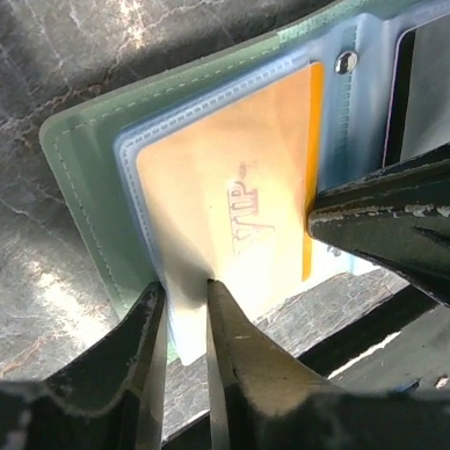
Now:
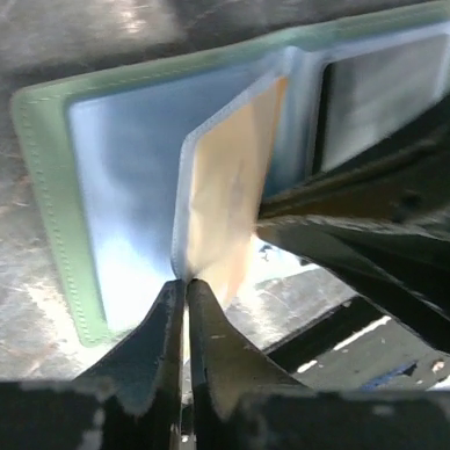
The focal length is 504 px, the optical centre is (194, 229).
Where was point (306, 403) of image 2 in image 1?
on the gripper
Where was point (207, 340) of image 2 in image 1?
on the gripper
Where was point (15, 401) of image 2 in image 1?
on the gripper
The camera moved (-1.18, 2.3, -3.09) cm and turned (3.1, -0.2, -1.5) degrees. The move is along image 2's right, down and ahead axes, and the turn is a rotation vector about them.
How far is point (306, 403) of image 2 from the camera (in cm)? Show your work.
In image 1: it moves with the camera, so can't triangulate
Depth by eye ≈ 3.3 cm
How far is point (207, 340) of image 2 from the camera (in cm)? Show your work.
In image 1: it moves with the camera, so can't triangulate
Depth by eye ≈ 9.6 cm
